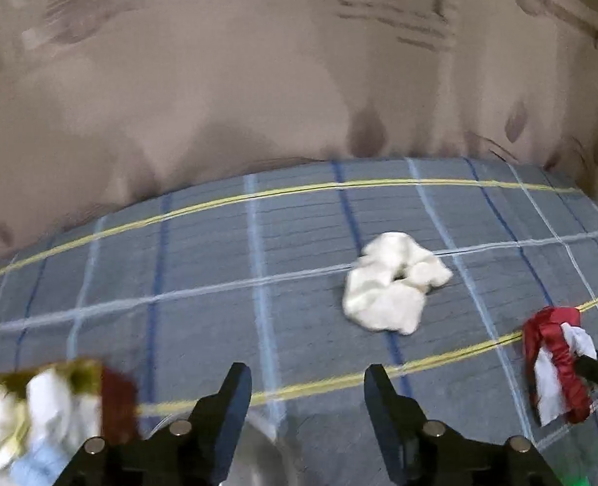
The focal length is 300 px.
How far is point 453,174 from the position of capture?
372mm

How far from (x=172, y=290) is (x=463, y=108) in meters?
0.425

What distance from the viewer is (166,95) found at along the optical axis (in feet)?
0.879

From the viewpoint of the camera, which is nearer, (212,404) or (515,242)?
(212,404)

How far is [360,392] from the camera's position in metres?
0.203

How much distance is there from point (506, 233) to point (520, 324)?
5.15 inches

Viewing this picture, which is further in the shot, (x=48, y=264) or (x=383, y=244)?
(x=48, y=264)

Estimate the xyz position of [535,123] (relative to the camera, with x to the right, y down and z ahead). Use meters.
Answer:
(0.389, -0.222, 0.360)

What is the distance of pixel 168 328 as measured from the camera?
244 mm

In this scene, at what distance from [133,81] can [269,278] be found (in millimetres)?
251

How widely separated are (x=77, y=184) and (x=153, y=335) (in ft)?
0.766

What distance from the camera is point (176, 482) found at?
4.7 centimetres

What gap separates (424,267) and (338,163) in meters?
0.174

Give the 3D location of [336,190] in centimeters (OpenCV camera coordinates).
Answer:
(4.4, -6.2, 34.6)

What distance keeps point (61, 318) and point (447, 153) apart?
21.49 inches

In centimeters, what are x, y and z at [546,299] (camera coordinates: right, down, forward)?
(27.8, 5.1, 24.8)

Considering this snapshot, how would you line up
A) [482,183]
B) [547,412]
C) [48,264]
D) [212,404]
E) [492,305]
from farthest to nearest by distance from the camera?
[482,183] → [48,264] → [492,305] → [547,412] → [212,404]

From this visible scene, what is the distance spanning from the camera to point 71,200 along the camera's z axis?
31.8cm

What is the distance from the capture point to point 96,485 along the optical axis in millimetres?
40

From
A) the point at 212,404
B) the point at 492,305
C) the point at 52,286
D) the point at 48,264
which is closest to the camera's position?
the point at 212,404

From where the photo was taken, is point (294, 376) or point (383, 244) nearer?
point (294, 376)

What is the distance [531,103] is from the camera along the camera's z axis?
332 mm

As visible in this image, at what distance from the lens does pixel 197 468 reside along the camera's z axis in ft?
0.190
